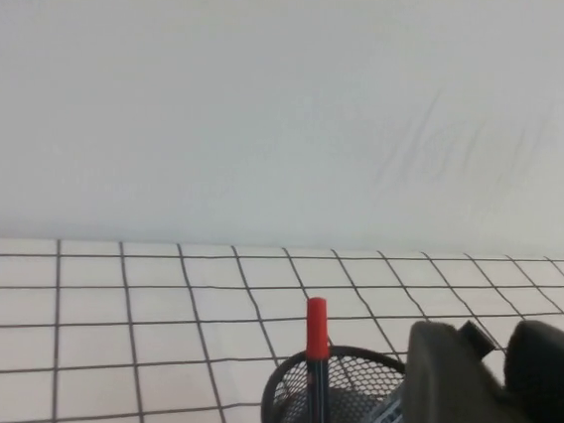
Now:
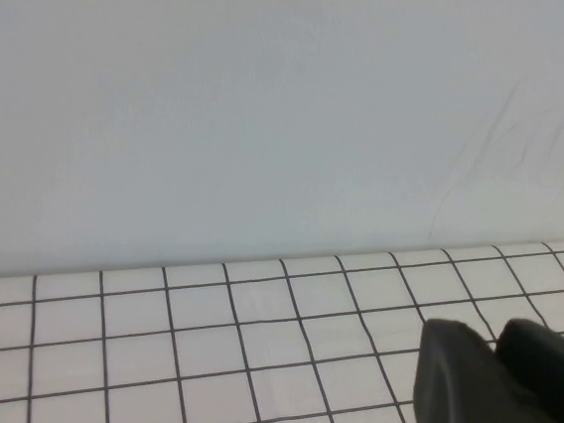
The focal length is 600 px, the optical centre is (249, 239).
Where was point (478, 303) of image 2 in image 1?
[411, 289]
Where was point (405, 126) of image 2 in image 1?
[347, 115]
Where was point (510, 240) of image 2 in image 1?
[438, 248]
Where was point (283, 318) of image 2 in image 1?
[232, 286]
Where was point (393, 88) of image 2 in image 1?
[338, 75]
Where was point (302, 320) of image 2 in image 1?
[250, 289]
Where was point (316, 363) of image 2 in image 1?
[263, 321]
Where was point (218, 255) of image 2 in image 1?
[173, 234]
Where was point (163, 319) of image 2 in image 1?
[117, 278]
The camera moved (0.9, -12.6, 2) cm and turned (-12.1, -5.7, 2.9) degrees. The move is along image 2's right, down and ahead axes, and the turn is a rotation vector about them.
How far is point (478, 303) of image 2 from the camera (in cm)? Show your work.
Match in image 1: (411, 289)
Lens distortion: small
Without the rotation = (411, 289) rotated by (12.1, 5.7, -2.9) degrees = (478, 151)
Parallax in y = 151 - 303 = -152 px
Pixels from centre = 151 - 239 = -88 px
Depth = (focal length × move down - pixels from centre × move ahead) / parallax = (600 × (-12.6) - (-88) × 2) / (-152) = (-7560 - (-176)) / (-152) = -7384 / (-152) = 48.6 cm
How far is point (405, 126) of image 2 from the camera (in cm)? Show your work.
Match in image 1: (347, 115)
Lens distortion: small
Without the rotation = (347, 115) rotated by (12.1, 5.7, -2.9) degrees = (409, -37)
Parallax in y = -37 - 126 = -163 px
Pixels from centre = -37 - 239 = -276 px
Depth = (focal length × move down - pixels from centre × move ahead) / parallax = (600 × (-12.6) - (-276) × 2) / (-163) = (-7560 - (-552)) / (-163) = -7008 / (-163) = 43.0 cm
